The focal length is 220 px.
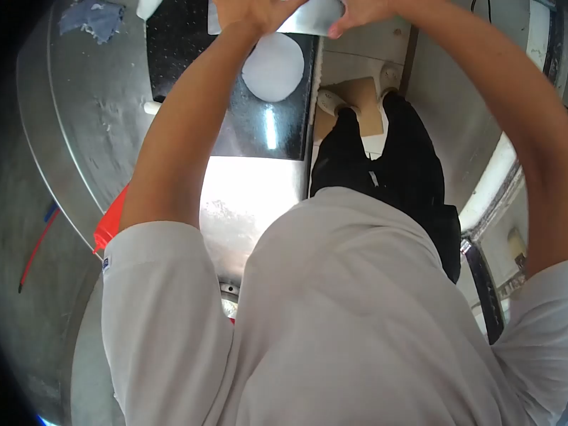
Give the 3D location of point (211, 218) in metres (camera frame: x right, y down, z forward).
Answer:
(-0.210, 0.015, 0.604)

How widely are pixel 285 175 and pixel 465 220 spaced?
0.561m

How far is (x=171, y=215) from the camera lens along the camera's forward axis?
5.90 inches

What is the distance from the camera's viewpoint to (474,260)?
464 millimetres

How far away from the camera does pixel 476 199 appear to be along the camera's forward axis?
42.4cm

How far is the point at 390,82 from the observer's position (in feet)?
2.964

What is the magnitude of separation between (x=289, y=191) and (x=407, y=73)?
93.3 centimetres

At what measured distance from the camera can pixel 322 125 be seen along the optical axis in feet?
4.372

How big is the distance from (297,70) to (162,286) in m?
0.335

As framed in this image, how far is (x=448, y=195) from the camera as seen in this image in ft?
1.757

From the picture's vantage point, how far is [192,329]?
11.9cm

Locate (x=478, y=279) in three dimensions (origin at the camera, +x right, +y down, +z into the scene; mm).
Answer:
(567, 197, 425)

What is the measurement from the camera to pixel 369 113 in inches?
44.09

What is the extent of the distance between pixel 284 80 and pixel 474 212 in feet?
1.966

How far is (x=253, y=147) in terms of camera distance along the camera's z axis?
398 millimetres

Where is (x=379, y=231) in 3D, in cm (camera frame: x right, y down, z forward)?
(14.4, 2.8, 30.9)

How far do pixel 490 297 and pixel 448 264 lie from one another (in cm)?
30.0
